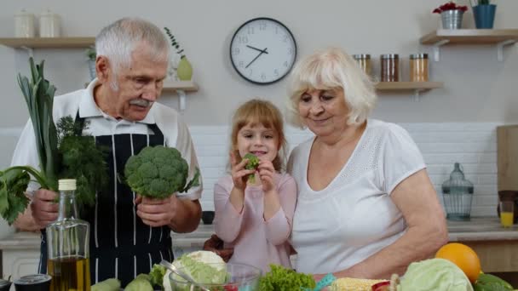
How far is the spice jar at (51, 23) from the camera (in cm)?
379.3
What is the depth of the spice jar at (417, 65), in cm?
386.7
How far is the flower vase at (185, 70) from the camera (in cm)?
377.5
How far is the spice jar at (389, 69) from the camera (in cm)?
386.7
